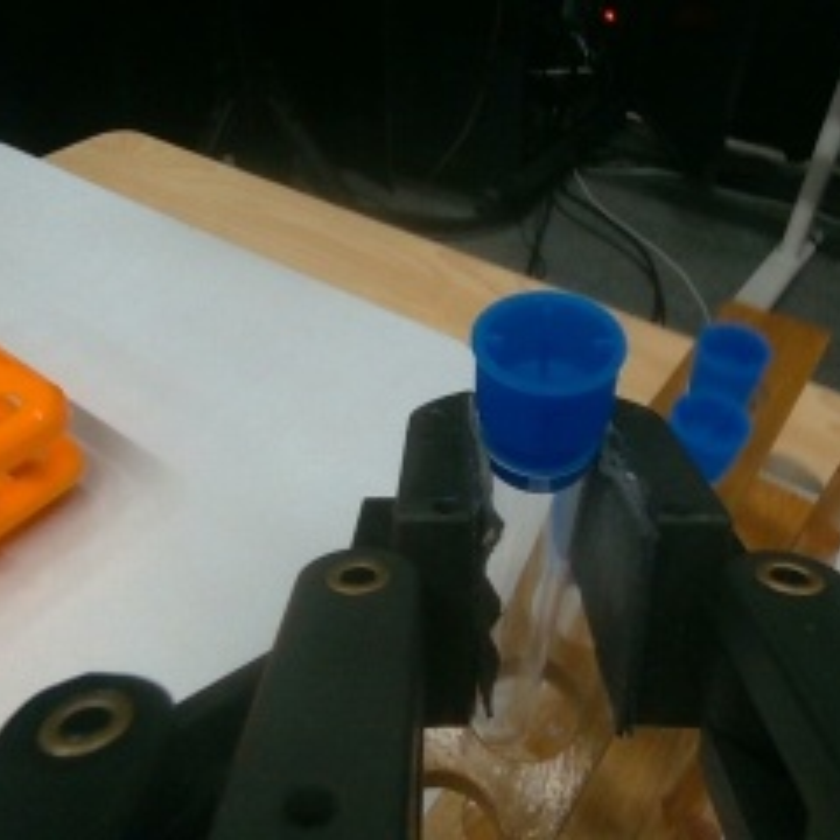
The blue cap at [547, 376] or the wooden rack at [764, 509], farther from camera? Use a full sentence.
Between the blue cap at [547, 376] and the wooden rack at [764, 509], the more distant from the lens is the wooden rack.
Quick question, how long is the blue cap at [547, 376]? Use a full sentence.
The maximum extent of the blue cap at [547, 376] is roughly 2.0 centimetres.
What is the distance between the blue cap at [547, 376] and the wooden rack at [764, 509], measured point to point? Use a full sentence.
The distance separating the blue cap at [547, 376] and the wooden rack at [764, 509] is roughly 23.6 centimetres.
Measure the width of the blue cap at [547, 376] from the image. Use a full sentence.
Width-wise, the blue cap at [547, 376] comes in at 1.2 centimetres.
